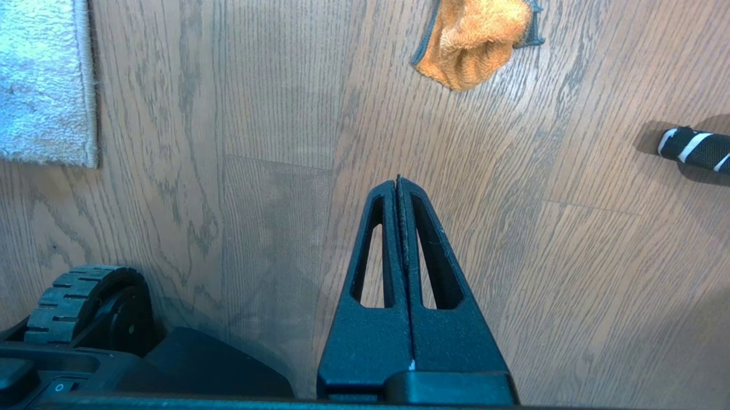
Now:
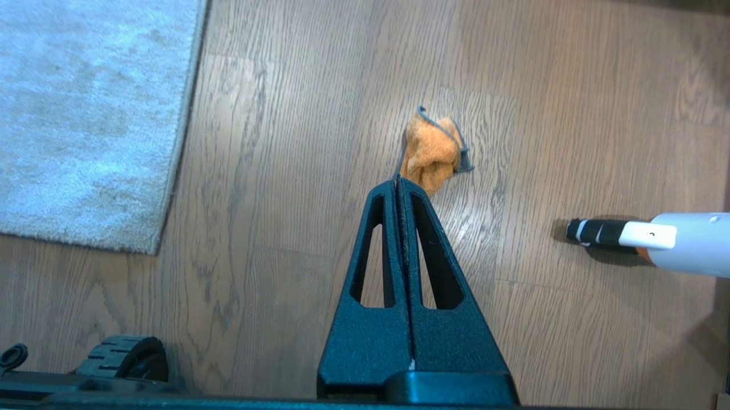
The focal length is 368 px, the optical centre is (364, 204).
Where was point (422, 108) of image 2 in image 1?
out of view
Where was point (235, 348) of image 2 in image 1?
[221, 272]
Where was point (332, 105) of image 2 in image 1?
out of view
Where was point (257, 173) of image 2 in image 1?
[211, 48]
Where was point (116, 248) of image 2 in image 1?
[41, 162]
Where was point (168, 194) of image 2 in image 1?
[89, 84]
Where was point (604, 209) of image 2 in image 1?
[726, 107]
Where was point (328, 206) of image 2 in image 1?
[320, 100]
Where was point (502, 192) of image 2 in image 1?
[578, 79]
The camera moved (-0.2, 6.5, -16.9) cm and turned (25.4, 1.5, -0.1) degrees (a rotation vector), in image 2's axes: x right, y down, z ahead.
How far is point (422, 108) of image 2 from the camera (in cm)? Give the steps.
Same point in image 1: out of view, so can't triangulate
Depth ≈ 58.8 cm
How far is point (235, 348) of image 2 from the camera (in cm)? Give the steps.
Same point in image 1: (221, 272)
Lens distortion: small
Without the rotation = (221, 272) rotated by (-25.4, -1.5, 0.1) degrees = (177, 472)
Disparity in y = 472 - 348 = 124 px
Pixels from centre = 472 - 204 = 268 px
Depth = (focal length · move down - pixels from centre · move ahead) / disparity = (368 · 6.5 - 268 · (-16.9)) / 124 = (2392 - (-4529.2)) / 124 = 6921.2 / 124 = 55.8 cm
